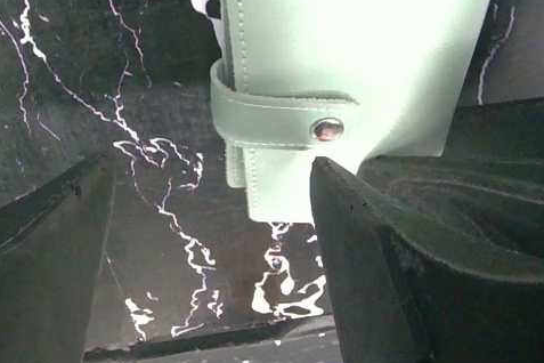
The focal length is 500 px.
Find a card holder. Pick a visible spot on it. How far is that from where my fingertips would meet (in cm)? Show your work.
Where the fingertips would meet: at (208, 167), depth: about 14.9 cm
Card holder: at (351, 24), depth: about 13.0 cm
Ahead = object depth - fingertip depth = 13.0 - 14.9 = -1.9 cm
Right of the fingertips: about 3.8 cm
Down from the fingertips: about -4.0 cm
Straight-line distance = sqrt(ahead^2 + right^2 + down^2) = sqrt((-1.9)^2 + 3.8^2 + (-4.0)^2) = 5.8 cm
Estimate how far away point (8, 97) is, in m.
0.16
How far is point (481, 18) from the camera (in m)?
0.14
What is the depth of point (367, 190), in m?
0.11
